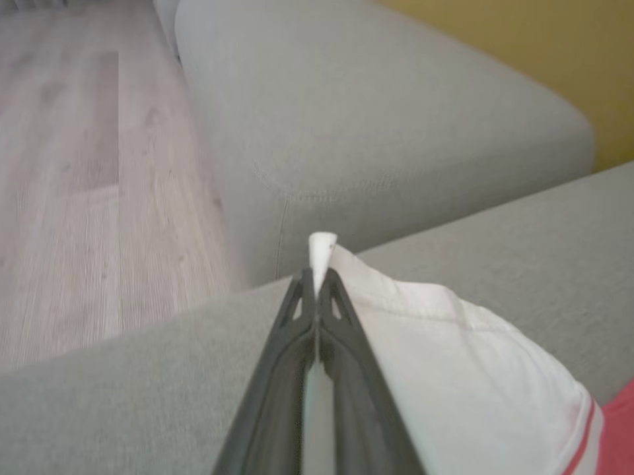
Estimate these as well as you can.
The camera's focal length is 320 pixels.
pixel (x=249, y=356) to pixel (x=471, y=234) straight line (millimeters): 209
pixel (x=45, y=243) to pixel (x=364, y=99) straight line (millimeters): 772
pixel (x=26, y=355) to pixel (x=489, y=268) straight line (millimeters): 740
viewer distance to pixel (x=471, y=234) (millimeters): 280
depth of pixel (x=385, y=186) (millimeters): 374
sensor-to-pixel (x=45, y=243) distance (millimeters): 723
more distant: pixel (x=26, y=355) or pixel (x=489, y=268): pixel (x=26, y=355)
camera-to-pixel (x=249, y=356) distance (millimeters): 191
